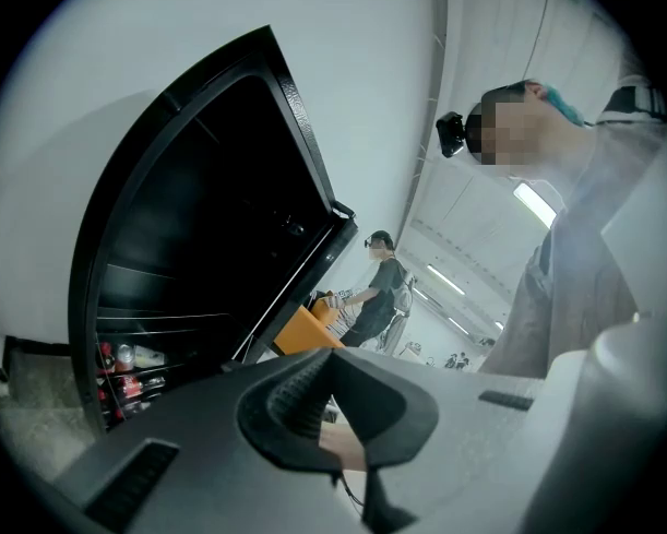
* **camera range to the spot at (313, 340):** 1.20 meters
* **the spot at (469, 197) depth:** 1.74 meters
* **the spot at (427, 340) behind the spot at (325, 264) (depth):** 4.41 meters
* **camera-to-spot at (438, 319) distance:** 4.97 meters
